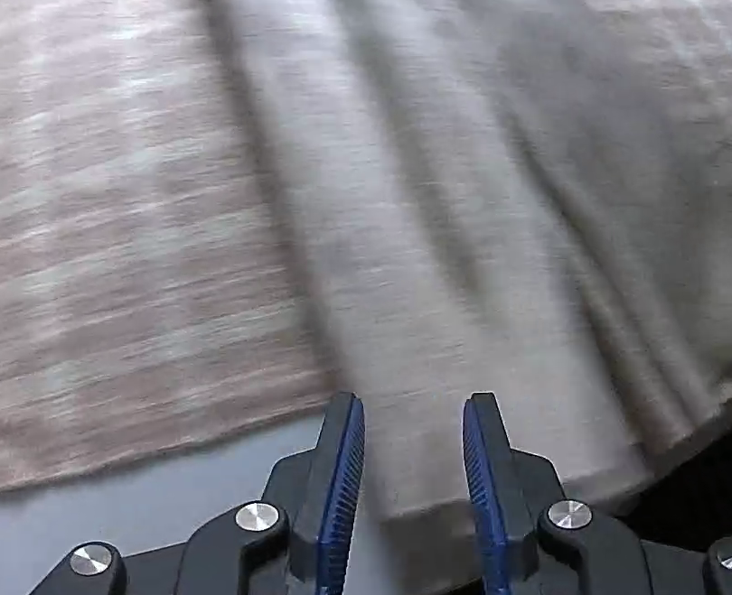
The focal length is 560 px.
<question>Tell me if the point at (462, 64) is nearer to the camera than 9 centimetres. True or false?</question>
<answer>false</answer>
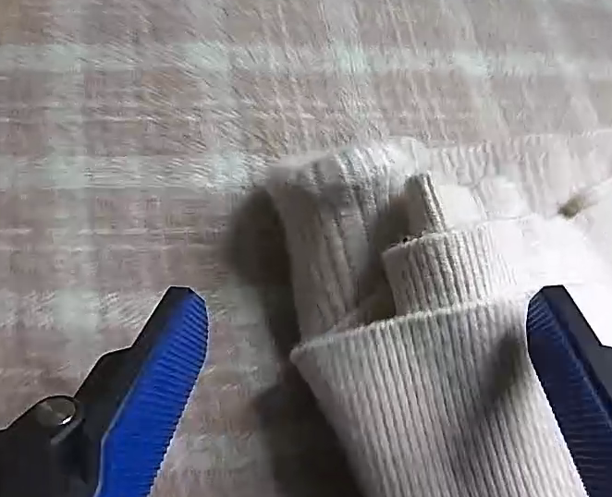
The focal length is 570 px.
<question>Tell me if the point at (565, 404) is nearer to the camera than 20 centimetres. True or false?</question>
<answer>true</answer>
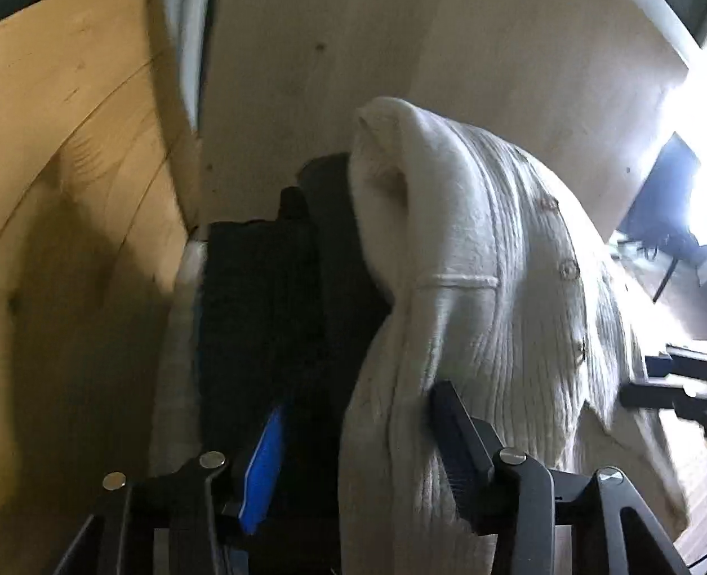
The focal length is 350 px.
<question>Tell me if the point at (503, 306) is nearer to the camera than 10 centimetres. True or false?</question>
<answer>false</answer>
